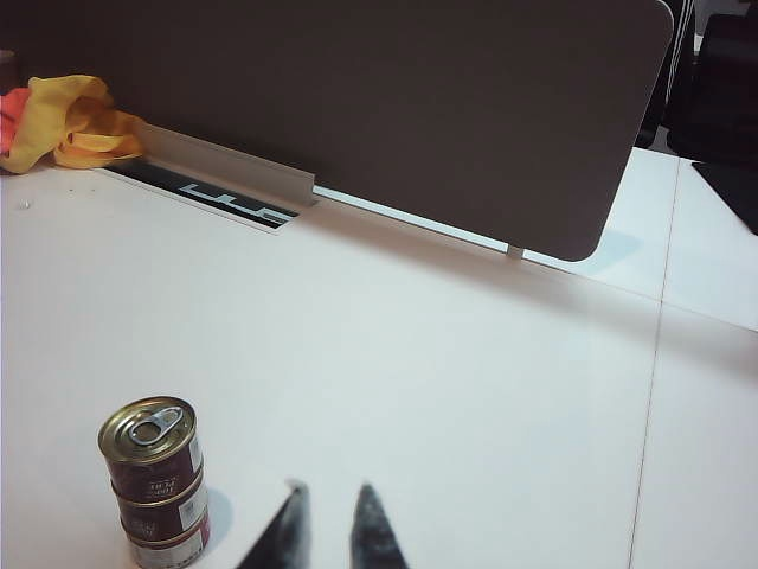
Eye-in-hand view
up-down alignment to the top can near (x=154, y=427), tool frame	16 centimetres down
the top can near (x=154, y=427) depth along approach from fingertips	17 centimetres
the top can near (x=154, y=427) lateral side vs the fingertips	Left
